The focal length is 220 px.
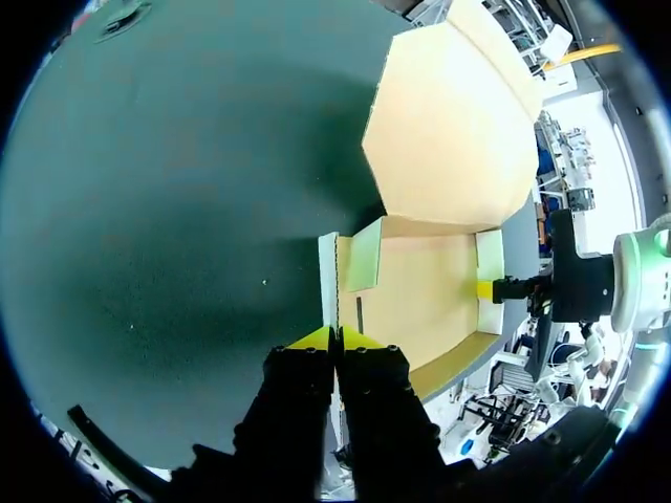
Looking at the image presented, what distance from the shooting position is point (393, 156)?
107 millimetres

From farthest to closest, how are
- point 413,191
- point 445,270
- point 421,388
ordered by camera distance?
point 445,270 > point 421,388 > point 413,191

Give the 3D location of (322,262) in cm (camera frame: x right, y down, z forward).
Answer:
(-1.0, 1.1, 14.8)

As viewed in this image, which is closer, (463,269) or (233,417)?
(233,417)

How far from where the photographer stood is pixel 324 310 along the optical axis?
148 millimetres

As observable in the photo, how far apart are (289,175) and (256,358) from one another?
0.13 meters

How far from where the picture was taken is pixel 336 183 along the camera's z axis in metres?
0.16

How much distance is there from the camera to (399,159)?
0.359ft

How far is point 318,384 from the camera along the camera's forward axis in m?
0.07

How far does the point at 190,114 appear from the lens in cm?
11.4

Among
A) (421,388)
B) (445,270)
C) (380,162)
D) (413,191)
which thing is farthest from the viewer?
(445,270)

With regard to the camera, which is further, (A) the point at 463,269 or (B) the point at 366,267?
(A) the point at 463,269

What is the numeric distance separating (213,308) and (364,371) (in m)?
0.10

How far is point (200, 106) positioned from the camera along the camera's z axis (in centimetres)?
11.7

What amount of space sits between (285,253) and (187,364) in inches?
4.15

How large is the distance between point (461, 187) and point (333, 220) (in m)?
0.10

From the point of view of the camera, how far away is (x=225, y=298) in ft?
0.41

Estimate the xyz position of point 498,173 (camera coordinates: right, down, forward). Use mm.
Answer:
(138, -62, 146)

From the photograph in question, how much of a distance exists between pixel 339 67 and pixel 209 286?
9.09 inches

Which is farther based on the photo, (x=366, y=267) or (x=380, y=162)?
(x=366, y=267)

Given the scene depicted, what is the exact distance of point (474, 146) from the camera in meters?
0.12

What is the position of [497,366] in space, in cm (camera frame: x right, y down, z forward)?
(122.1, 92.1, 117.2)

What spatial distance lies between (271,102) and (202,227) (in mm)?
109
